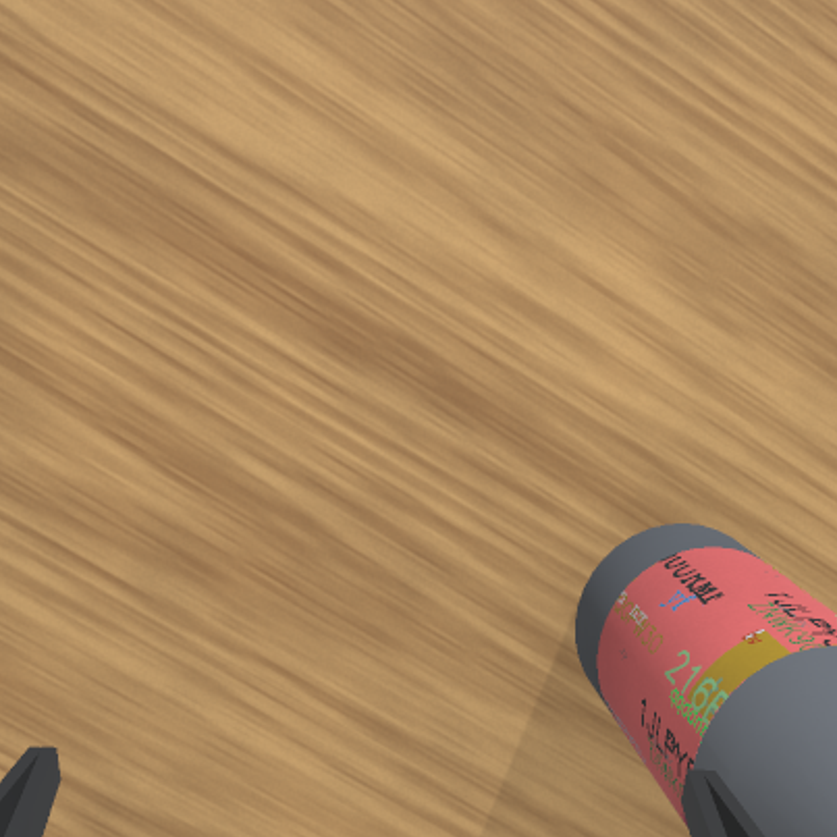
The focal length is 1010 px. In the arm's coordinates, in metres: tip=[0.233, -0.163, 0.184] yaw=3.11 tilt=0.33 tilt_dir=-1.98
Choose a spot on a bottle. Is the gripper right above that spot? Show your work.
Bottle: pixel (761, 696)
Spot straight below the gripper: (316, 506)
Offset right in the image ~ 0.065 m
Offset up in the image ~ -0.011 m
Image right, in the arm's axes = (cos(yaw), sin(yaw)) = (cos(3.11), sin(3.11)) = (-1.000, 0.032)
Image up, in the arm's axes = (-sin(yaw), cos(yaw)) = (-0.032, -1.000)
Move = offset right * image right + offset up * image up = 0.065 * (-1.000, 0.032) + (-0.011) * (-0.032, -1.000) = (-0.065, 0.013) m
Goal = tip + move = (0.233, -0.163) + (-0.065, 0.013) = (0.168, -0.150) m
Length of the move = sqrt((-0.065)**2 + 0.013**2) = 0.066 m
Lined up (within 0.02 m)? 0.066 >= 0.02, so no
